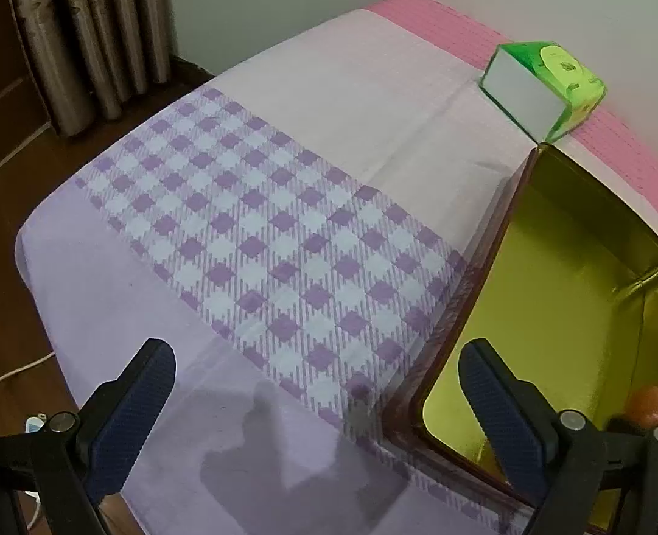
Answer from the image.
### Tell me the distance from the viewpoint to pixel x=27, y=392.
59.7 centimetres

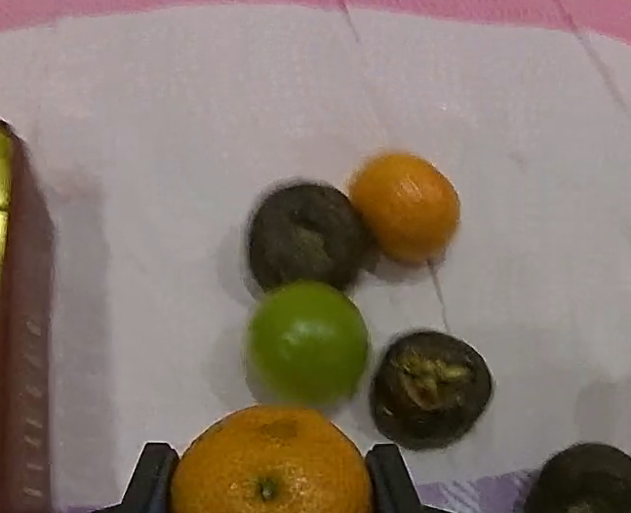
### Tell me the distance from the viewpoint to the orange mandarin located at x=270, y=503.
9.4 centimetres

